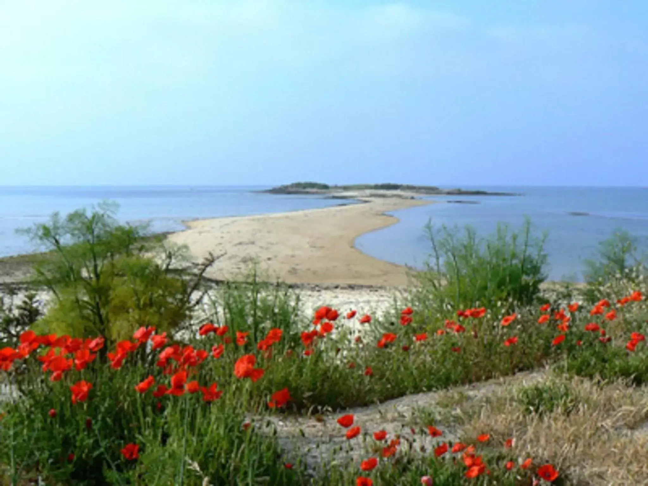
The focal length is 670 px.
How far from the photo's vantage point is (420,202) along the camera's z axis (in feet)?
204

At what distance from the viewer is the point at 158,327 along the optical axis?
17.8ft

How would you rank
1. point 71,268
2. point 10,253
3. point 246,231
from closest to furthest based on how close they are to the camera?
1. point 71,268
2. point 10,253
3. point 246,231

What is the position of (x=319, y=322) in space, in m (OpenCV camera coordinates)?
(-0.03, 0.54, 4.57)

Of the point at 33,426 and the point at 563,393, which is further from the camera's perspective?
the point at 563,393

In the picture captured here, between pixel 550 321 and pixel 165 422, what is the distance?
4.25 metres

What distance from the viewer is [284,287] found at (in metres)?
8.87

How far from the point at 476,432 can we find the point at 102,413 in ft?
6.53

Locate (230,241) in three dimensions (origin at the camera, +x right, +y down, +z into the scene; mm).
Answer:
(-3355, -51, 24203)

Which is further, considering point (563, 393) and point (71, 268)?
point (71, 268)

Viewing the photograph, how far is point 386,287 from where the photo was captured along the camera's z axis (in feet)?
49.3

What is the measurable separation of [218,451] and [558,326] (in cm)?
362

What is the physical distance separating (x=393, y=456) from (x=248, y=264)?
1535cm

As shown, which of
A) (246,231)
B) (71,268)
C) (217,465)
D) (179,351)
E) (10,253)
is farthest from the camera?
(246,231)

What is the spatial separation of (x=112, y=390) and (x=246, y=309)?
2.64 metres

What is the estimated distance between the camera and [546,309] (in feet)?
20.0

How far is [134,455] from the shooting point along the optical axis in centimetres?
292

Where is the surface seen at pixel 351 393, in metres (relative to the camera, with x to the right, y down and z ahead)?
(0.20, 1.08, 4.80)

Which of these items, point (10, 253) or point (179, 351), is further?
point (10, 253)

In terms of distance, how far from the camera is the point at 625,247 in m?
9.52

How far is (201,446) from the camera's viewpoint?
2.98 metres

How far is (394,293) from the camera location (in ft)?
25.2

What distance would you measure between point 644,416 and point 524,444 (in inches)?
43.7
